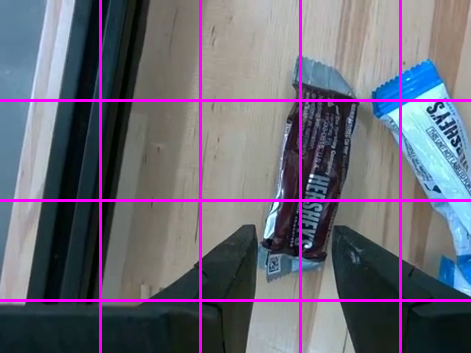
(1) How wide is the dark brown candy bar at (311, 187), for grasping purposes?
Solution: roughly 2.8 cm
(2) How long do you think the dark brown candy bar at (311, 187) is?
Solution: roughly 8.7 cm
